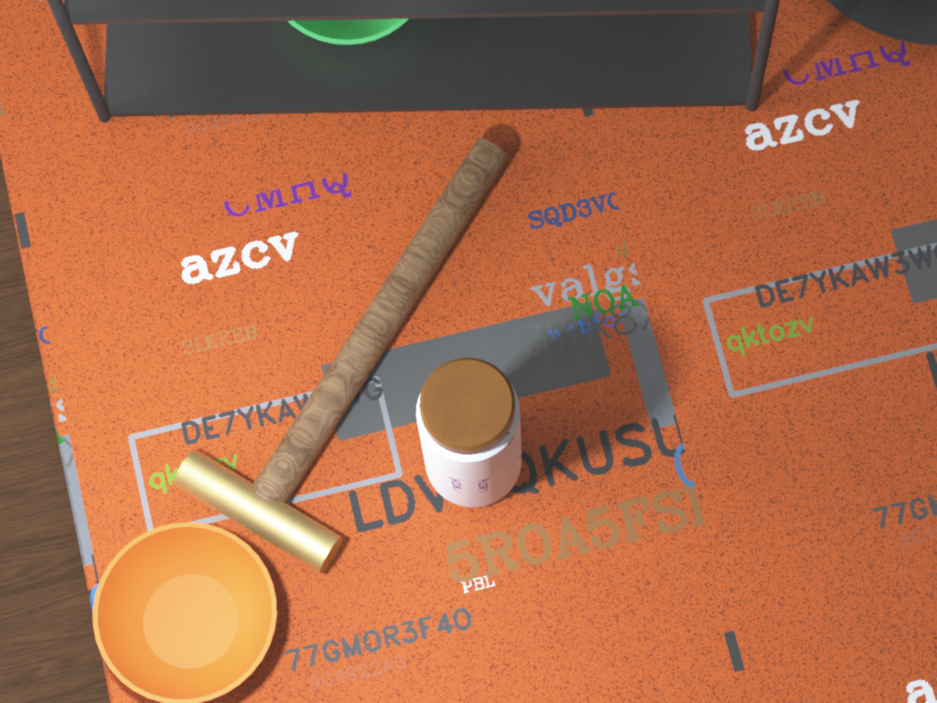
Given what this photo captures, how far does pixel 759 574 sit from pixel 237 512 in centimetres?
33.1

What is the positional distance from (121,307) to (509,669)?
1.143 ft

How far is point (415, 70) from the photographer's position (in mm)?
1777

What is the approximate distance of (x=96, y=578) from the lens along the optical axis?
5.547 feet

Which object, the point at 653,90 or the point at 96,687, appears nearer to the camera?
the point at 653,90

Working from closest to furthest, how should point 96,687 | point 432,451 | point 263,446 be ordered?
point 432,451
point 263,446
point 96,687

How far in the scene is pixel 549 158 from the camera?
176.2 centimetres

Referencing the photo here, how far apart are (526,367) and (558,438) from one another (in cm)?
5.1

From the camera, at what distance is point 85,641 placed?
2314 millimetres

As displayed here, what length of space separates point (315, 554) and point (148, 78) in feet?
1.15

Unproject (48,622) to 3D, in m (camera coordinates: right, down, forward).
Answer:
(-0.365, 0.236, 2.319)

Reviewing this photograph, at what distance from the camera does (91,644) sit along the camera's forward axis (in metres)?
2.31

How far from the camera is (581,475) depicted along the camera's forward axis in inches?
66.96

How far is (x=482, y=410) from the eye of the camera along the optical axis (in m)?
1.57

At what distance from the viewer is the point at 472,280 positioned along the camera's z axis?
174.0cm

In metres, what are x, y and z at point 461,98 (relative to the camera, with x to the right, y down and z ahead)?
(-0.005, -0.168, 1.770)

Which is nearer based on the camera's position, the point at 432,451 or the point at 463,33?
the point at 432,451
